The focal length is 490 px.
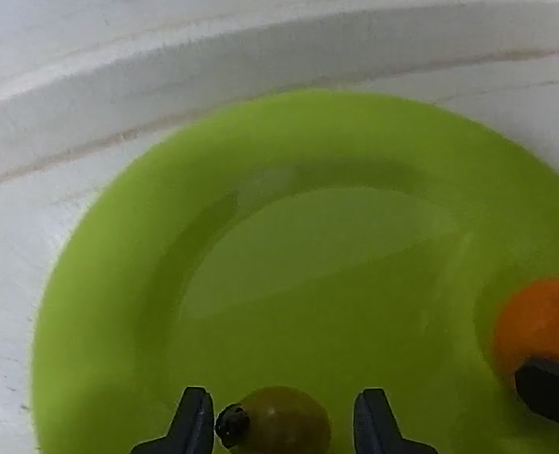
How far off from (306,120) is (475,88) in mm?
117

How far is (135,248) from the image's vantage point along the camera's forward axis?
0.551ft

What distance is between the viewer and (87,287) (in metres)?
0.156

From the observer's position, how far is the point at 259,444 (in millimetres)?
113

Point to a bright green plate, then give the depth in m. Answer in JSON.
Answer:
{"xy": [369, 184], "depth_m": 0.198}

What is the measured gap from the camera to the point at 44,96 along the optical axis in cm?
19.4

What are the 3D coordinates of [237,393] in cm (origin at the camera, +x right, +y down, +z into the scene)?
(-1.3, 5.2, 14.8)

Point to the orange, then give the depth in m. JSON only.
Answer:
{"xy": [553, 327], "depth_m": 0.125}

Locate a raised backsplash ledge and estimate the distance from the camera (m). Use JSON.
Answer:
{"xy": [290, 33], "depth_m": 0.220}

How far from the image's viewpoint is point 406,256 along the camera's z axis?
0.588 ft

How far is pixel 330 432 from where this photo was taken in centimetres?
12.8

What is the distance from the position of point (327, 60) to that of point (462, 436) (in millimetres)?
184

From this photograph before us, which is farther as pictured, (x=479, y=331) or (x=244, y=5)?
(x=244, y=5)

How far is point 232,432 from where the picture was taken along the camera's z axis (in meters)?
0.112

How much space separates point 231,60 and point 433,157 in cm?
10.2

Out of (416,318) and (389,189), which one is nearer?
(416,318)

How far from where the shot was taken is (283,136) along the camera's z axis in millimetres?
201

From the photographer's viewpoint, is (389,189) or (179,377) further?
(389,189)

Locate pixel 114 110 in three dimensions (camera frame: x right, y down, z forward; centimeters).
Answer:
(-7.6, -5.5, 21.5)

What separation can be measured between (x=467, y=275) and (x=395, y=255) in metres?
0.029

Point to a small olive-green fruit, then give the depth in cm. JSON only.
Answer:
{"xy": [282, 432], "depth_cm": 11.2}
